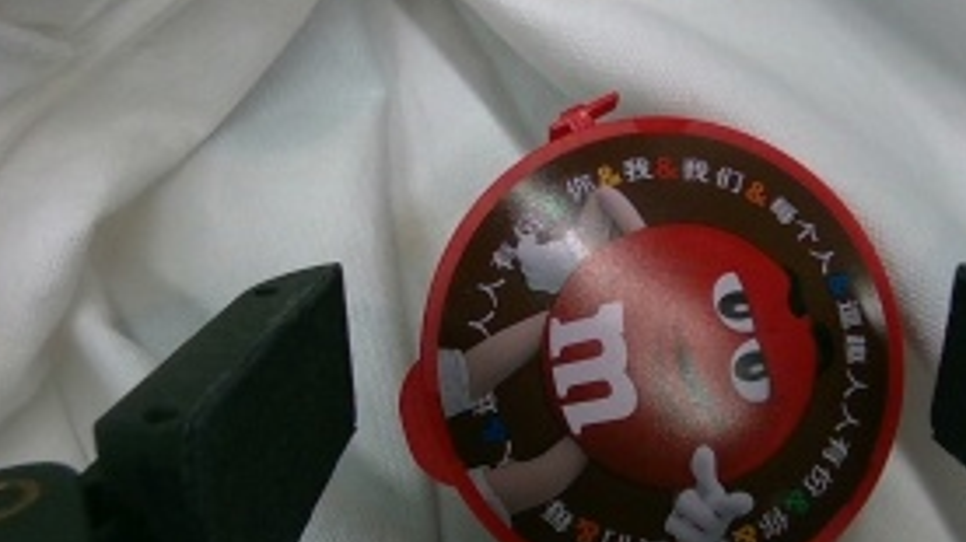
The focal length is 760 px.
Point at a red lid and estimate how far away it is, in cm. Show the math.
Location: (649, 396)
Edge pixels: (446, 256), (875, 470)
Apparent span = sqrt((875 - 446)^2 + (470 - 256)^2) = 479 px
Real span ≈ 6.2 cm
Depth = focal length * real span / apparent span = 760 * 6.2 / 479 = 9.8 cm
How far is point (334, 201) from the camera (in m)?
0.154
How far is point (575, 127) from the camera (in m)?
0.109
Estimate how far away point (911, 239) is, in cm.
11.5
